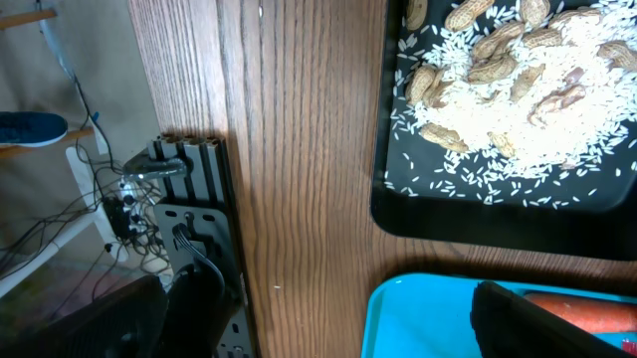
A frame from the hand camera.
### does the camera sit more than 30 centimeters from the spot at x=271, y=79
Yes or no?
No

### how far away is the spot at x=26, y=59 from the camera in this shot
125.5 centimeters

### From the camera, how far is the spot at x=499, y=172?
23.0 centimeters

### Where along the depth axis is the spot at x=137, y=98, counting from the camera?
123.8 centimeters

